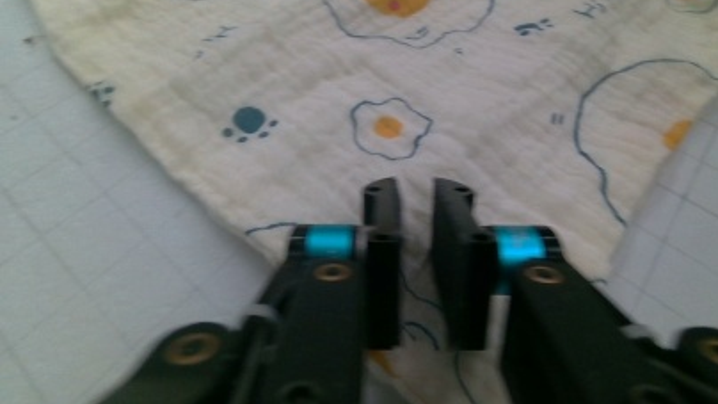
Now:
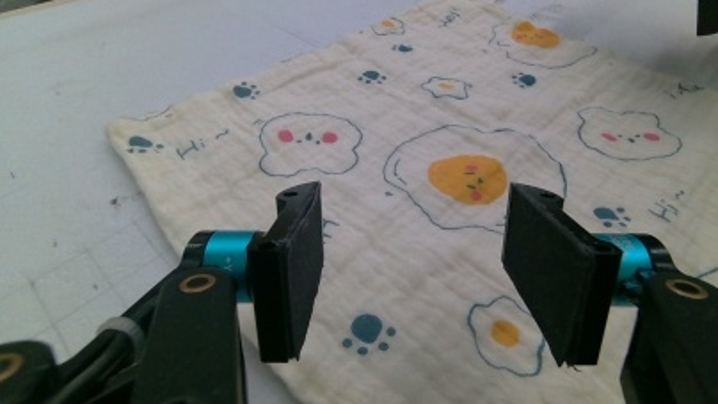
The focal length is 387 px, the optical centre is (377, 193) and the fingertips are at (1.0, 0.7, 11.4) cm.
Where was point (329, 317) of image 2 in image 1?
[210, 106]
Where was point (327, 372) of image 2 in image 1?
[203, 155]
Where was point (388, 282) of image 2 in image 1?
[278, 79]
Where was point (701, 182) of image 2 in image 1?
out of view
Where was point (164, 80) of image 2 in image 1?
out of view
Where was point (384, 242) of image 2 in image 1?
[282, 38]
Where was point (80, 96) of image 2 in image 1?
out of view
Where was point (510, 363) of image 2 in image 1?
[385, 150]
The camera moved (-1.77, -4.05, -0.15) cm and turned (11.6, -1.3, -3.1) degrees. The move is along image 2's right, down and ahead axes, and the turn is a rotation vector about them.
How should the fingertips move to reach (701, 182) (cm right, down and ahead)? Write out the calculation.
Same point in image 1: out of view, so can't triangulate
Depth ≈ 19.4 cm
Right of the camera ≈ 16.4 cm
Down from the camera ≈ -0.6 cm
Offset = (right, down, depth) - fingertips = (16.4, -0.6, 19.4) - (1.0, 0.7, 11.4) = (15.4, -1.3, 8.0) cm
Between the fingers? no
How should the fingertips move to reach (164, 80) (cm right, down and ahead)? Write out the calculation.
Same point in image 1: out of view, so can't triangulate
Depth ≈ 23.9 cm
Right of the camera = (x - centre x) · depth / focal length = (164 - 377) · 23.9 / 387 = -13.2 cm
Down from the camera = (y - centre y) · depth / focal length = (80 - 193) · 23.9 / 387 = -7.0 cm
Offset = (right, down, depth) - fingertips = (-13.2, -7.0, 23.9) - (1.0, 0.7, 11.4) = (-14.2, -7.7, 12.5) cm
Between the fingers? no
